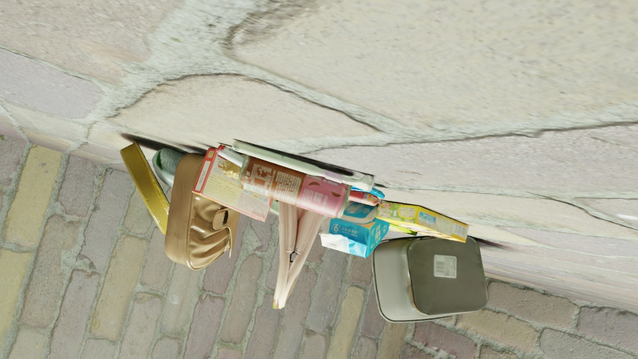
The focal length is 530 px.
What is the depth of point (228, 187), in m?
0.87
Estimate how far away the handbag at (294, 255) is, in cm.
99.6
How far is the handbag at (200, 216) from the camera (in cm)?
95.4
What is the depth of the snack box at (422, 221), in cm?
89.8
